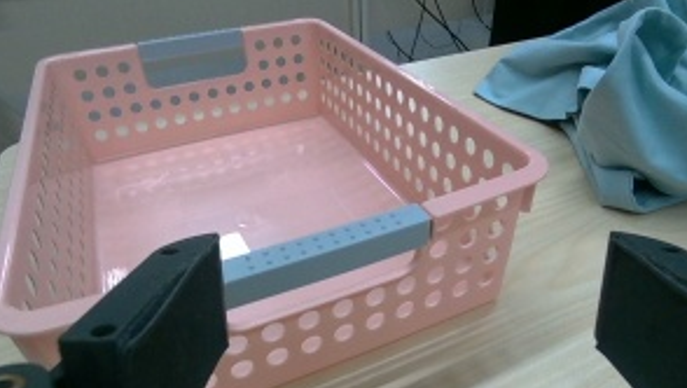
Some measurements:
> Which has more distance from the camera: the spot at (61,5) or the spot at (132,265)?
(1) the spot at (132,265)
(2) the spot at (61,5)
(2)
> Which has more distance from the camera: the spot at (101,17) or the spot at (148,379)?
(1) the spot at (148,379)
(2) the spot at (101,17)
(2)
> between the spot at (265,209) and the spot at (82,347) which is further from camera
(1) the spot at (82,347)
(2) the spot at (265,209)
(2)
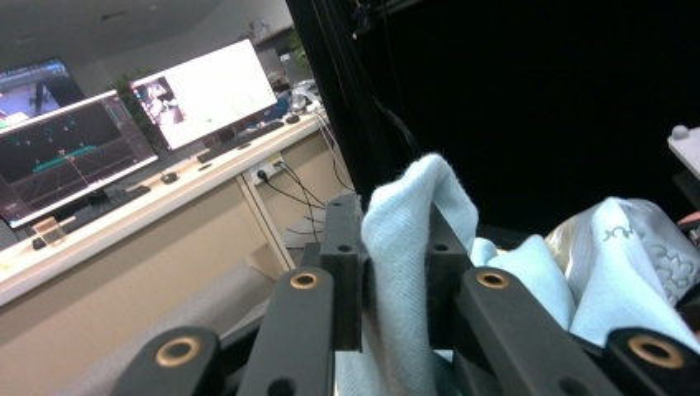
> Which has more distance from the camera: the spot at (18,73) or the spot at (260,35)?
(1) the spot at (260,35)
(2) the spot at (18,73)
(1)
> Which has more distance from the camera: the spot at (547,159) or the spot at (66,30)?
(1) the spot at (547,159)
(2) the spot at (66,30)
(2)
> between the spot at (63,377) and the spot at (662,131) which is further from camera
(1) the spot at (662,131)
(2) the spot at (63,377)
(2)
